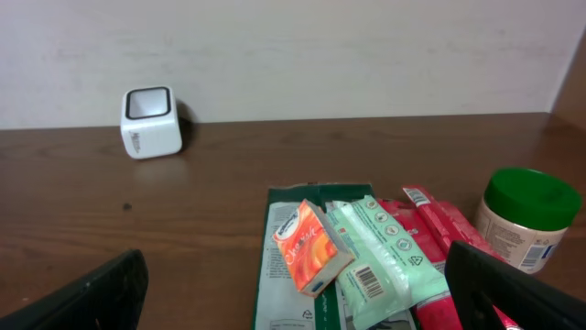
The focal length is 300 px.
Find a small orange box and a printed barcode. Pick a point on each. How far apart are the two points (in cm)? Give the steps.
Small orange box: at (307, 247), depth ~ 25.8 cm
Printed barcode: at (367, 280), depth ~ 24.2 cm
Gap in the image plane ~ 5.4 cm
Depth gap = 25.8 - 24.2 = 1.6 cm
Distance = sqrt(gap in the image plane**2 + depth gap**2) = sqrt(5.4**2 + 1.6**2) = 5.6 cm
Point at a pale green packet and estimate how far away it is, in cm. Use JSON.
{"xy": [380, 247], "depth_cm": 26.4}
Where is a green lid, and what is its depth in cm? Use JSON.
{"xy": [529, 220], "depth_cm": 24.8}
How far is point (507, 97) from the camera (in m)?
0.59
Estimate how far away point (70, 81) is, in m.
0.57
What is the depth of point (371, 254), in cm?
26.0
